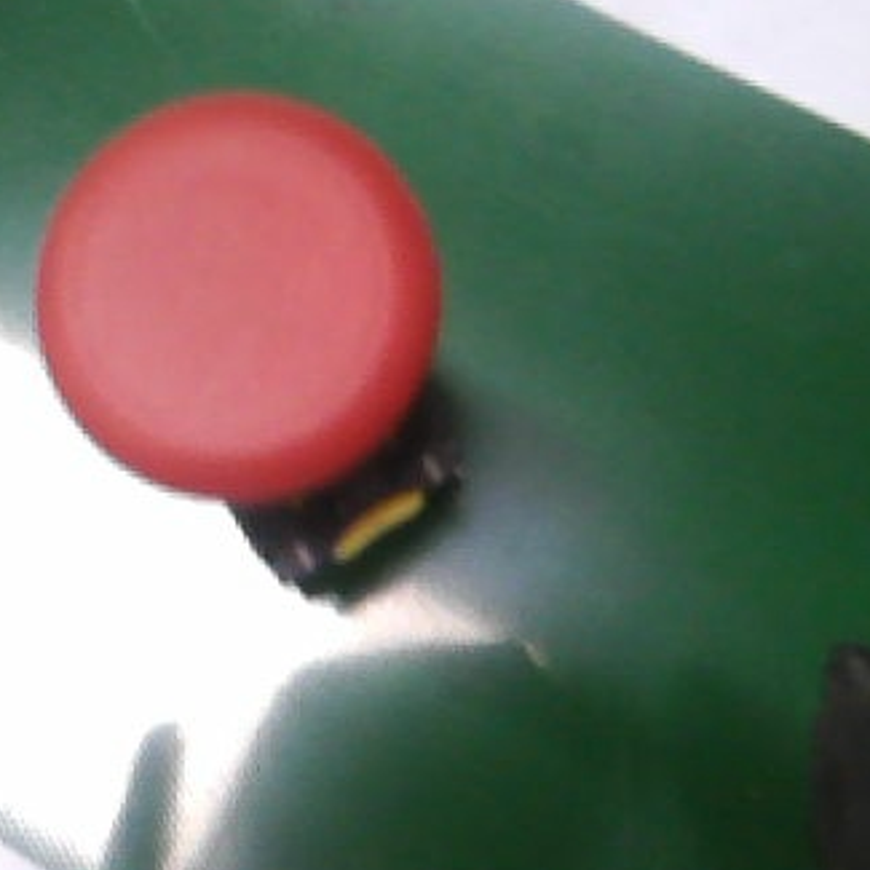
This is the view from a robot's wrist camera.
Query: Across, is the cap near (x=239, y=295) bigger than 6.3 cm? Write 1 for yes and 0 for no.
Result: 0
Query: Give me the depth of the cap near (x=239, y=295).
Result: 11.6 cm
